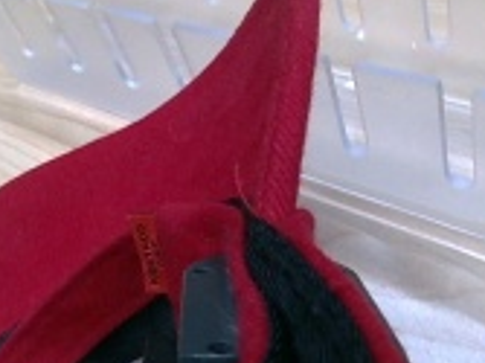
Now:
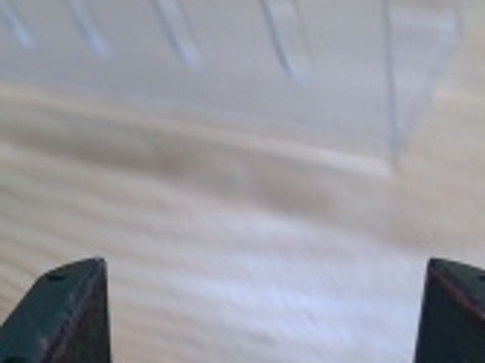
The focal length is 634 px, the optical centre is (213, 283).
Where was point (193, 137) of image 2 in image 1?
[341, 212]
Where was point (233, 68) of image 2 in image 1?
[396, 164]
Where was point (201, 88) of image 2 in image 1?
[358, 172]
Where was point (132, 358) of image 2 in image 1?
out of view
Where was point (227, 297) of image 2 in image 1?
out of view
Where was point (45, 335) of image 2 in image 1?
on the gripper
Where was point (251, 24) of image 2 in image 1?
[425, 137]
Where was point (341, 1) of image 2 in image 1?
out of view
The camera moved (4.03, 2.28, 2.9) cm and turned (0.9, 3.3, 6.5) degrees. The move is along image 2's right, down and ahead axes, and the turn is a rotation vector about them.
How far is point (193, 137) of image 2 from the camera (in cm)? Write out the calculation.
Same point in image 1: (341, 212)
Lens distortion: small
Corrected for the turn = (341, 212) rotated by (-0.9, -3.3, -6.5) degrees = (295, 211)
Shift in x = 295 − 193 = 102 px
Pixels from centre = 295 − 213 = 82 px
Depth = (focal length × move right − pixels from centre × move ahead) ÷ shift = (634 × 4.03 − 82 × 2.9) ÷ 102 = (2555.02 − 237.8) ÷ 102 = 2317.22 ÷ 102 = 22.7 cm
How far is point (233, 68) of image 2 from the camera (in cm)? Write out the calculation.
Same point in image 1: (396, 164)
Lens distortion: small
Corrected for the turn = (396, 164) rotated by (-0.9, -3.3, -6.5) degrees = (343, 158)
Shift in x = 343 − 233 = 110 px
Pixels from centre = 343 − 213 = 130 px
Depth = (focal length × move right − pixels from centre × move ahead) ÷ shift = (634 × 4.03 − 130 × 2.9) ÷ 110 = (2555.02 − 377) ÷ 110 = 2178.02 ÷ 110 = 19.8 cm
